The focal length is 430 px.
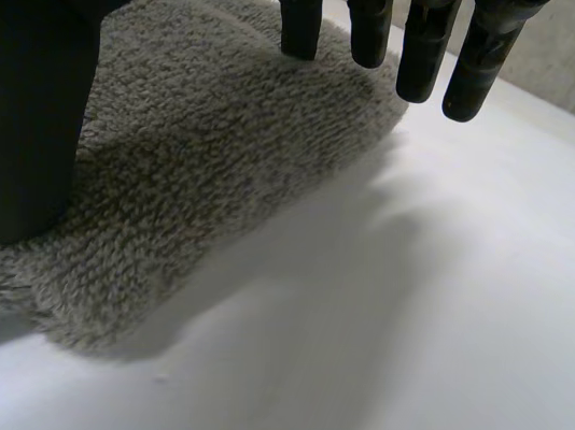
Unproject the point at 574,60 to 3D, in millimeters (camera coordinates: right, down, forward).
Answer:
(345, -186, 507)

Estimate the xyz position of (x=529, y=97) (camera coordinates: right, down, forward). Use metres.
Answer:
(0.300, -0.146, 0.524)

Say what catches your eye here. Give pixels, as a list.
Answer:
- towel [192, 124]
- table [461, 316]

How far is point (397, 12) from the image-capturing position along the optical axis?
659mm

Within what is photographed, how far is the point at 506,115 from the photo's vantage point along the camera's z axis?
43.5 cm

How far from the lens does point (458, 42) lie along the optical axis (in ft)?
1.969

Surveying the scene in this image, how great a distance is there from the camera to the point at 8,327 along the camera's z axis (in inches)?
5.87

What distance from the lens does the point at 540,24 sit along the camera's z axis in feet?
1.721

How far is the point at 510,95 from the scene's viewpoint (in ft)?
1.654

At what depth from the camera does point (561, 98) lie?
525mm

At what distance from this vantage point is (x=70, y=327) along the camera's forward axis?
151mm
